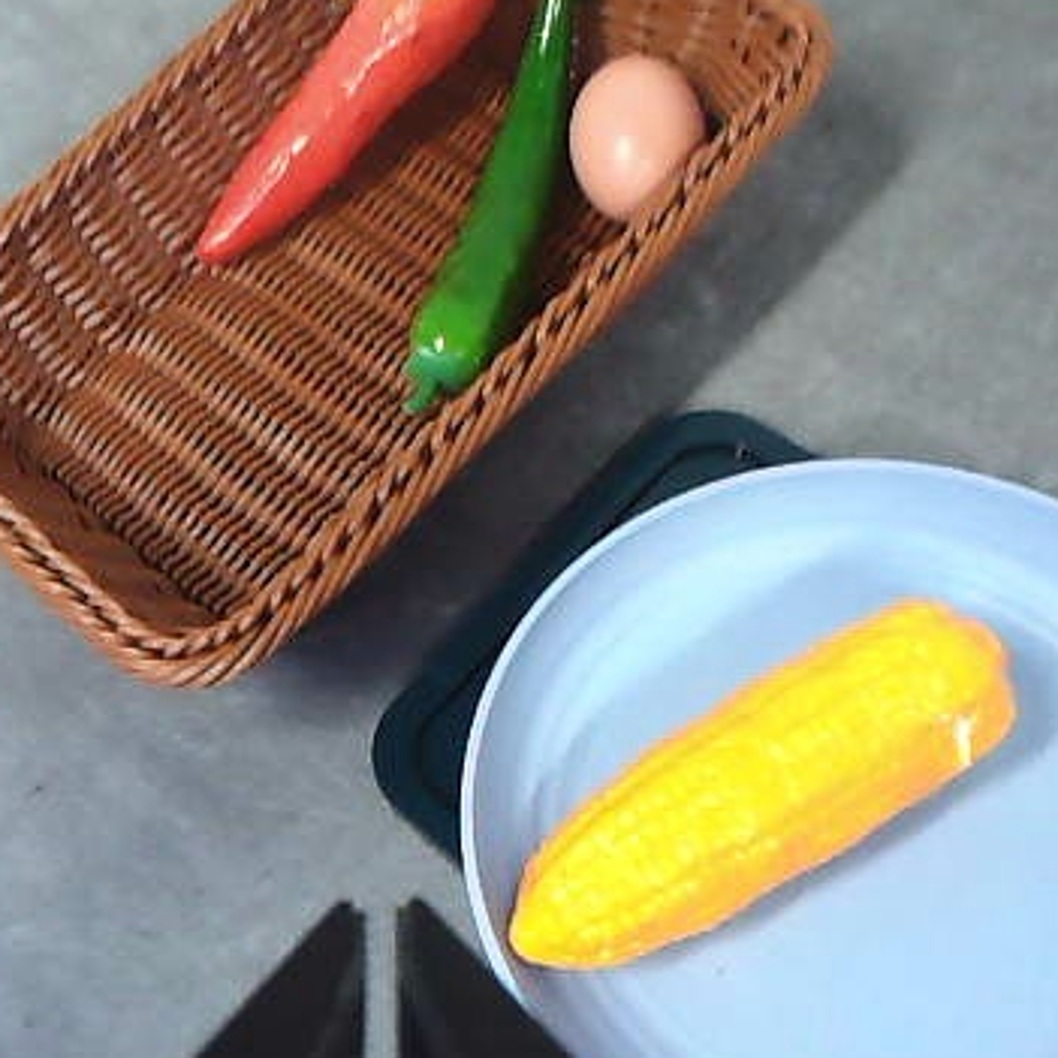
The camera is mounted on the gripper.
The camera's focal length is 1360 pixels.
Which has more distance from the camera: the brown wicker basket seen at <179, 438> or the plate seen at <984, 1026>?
the brown wicker basket
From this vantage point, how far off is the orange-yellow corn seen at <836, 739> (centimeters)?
31.9 cm
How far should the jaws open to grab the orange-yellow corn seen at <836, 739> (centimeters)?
4.3 cm
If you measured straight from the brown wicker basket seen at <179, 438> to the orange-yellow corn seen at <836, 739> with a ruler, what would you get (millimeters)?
240 mm
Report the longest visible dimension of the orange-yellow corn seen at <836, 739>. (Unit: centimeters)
13.8 cm
